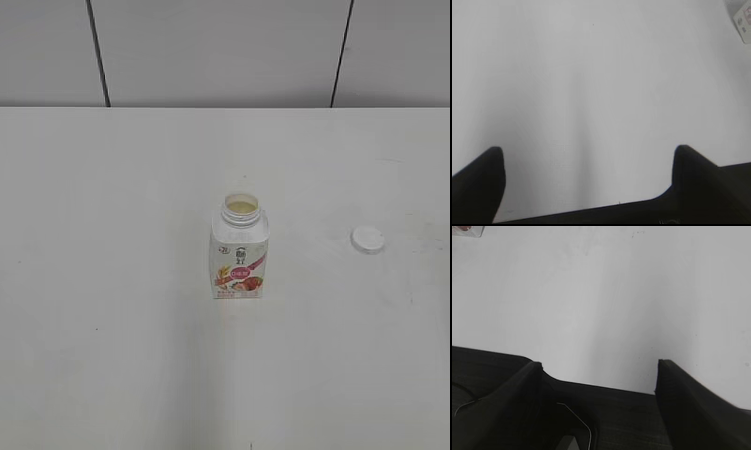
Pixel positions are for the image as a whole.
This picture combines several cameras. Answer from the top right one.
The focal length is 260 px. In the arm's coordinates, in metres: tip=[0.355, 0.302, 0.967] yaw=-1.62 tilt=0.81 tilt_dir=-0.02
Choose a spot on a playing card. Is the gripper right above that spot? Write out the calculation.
Playing card: at (745, 20)
Spot straight below the gripper: (590, 193)
Gap right in the picture ≈ 0.226 m
Gap up in the picture ≈ 0.237 m
Picture right, in the arm's axes = (cos(yaw), sin(yaw)) = (cos(-1.62), sin(-1.62)) = (-0.049, -0.999)
Picture up, in the arm's axes = (-sin(yaw), cos(yaw)) = (0.999, -0.049)
Move = gap right · picture right + gap up · picture up = 0.226 · (-0.049, -0.999) + 0.237 · (0.999, -0.049) = (0.226, -0.237) m
Goal = tip + move = (0.355, 0.302) + (0.226, -0.237) = (0.581, 0.065) m
Distance to move = √(0.226² + (-0.237)²) = 0.327 m
Lined up (within 0.02 m)? 0.327 ≥ 0.02, so no
